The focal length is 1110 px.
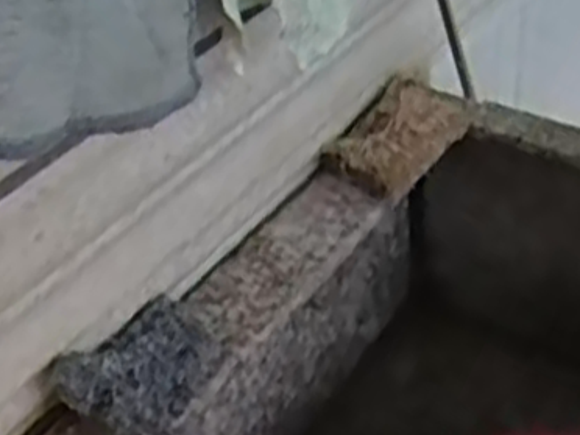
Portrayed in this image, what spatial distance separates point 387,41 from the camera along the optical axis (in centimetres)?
75.6

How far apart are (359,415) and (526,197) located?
0.223m

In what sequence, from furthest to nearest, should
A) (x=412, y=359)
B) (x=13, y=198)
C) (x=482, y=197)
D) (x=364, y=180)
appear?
(x=412, y=359) > (x=482, y=197) > (x=364, y=180) > (x=13, y=198)

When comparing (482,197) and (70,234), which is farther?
(482,197)

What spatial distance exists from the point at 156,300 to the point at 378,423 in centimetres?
30.2

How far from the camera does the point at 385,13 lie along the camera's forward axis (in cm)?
73.2

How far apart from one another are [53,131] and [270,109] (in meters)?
0.246

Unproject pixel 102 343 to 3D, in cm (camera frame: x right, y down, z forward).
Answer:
(-10.4, 7.0, 62.0)

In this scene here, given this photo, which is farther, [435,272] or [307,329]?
[435,272]

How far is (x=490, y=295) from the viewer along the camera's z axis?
0.881 metres

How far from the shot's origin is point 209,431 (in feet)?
2.405

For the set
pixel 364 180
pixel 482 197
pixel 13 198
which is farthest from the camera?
pixel 482 197

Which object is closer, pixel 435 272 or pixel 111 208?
pixel 111 208

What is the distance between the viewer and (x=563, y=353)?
0.873 m

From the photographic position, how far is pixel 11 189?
21.15 inches

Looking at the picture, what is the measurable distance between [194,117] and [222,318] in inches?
4.90

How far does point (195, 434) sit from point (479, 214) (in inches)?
10.73

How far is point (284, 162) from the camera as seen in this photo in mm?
720

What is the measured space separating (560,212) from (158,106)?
15.09 inches

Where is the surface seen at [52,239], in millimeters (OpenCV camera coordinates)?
(-116, 11, 546)

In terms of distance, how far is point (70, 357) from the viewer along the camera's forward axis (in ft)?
1.936

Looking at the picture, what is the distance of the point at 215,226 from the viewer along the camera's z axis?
682 millimetres

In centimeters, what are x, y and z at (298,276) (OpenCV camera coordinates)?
(0.5, 3.6, 68.1)
